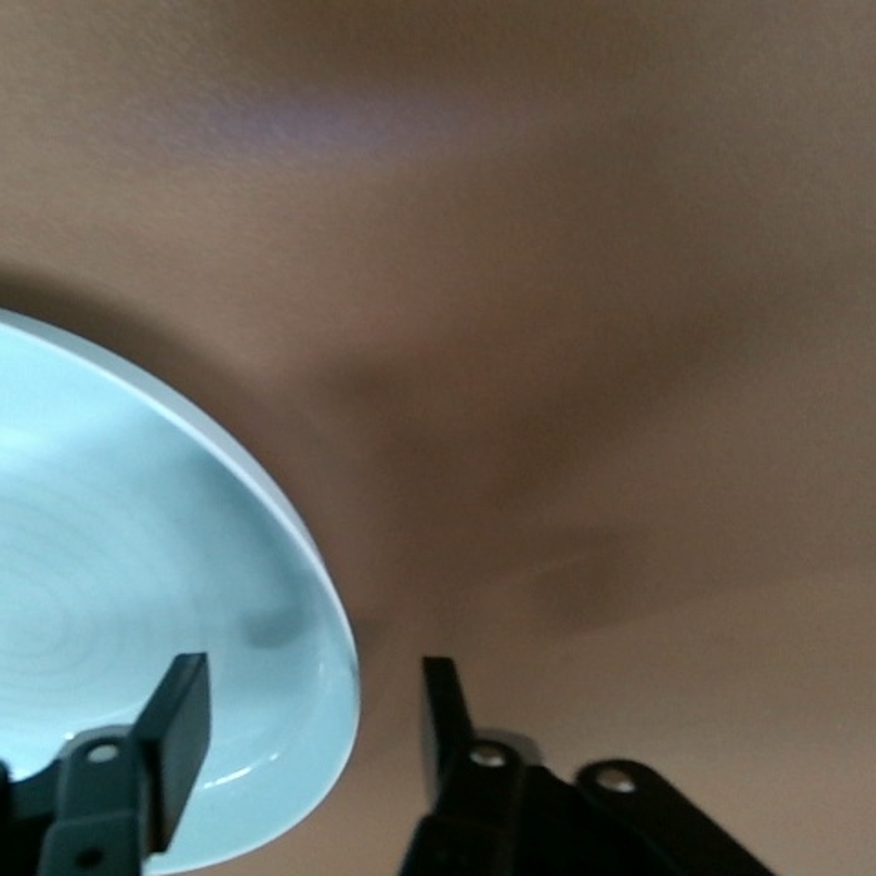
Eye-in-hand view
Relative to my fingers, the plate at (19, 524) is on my left.
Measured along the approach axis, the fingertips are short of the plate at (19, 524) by 0.2 inches.
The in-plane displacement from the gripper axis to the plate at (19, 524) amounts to 2.8 inches left and 1.6 inches up.
